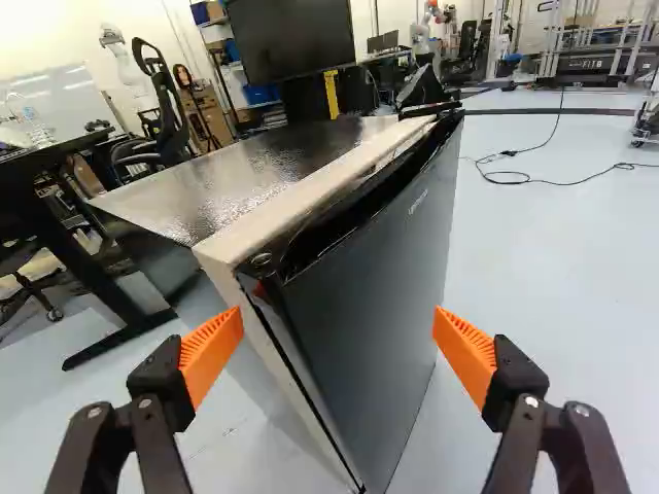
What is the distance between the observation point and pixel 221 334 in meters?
0.150

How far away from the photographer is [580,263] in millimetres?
1124

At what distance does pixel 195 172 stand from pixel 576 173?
98.53 inches

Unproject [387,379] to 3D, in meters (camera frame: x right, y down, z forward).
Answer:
(0.077, 0.199, 0.403)

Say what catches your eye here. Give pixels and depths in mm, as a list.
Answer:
- rack (608, 71): 3627 mm
- fridge door (375, 298): 279 mm

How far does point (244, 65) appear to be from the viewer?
3.499 m

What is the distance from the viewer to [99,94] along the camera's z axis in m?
3.286

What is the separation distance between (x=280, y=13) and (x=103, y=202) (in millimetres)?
4077

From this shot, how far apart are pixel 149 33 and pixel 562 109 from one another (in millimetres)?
5928

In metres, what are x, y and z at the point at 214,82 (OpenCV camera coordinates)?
(-2.205, -3.076, 4.237)

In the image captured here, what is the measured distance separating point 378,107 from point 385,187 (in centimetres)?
566.5

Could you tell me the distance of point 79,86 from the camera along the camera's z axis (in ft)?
10.255

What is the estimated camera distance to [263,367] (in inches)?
12.19

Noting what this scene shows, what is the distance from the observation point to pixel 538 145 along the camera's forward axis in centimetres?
236.6

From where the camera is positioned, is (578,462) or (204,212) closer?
(578,462)

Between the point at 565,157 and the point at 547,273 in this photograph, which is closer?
the point at 547,273

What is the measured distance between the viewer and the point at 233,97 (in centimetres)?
412.4

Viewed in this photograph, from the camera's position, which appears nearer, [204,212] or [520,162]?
[204,212]
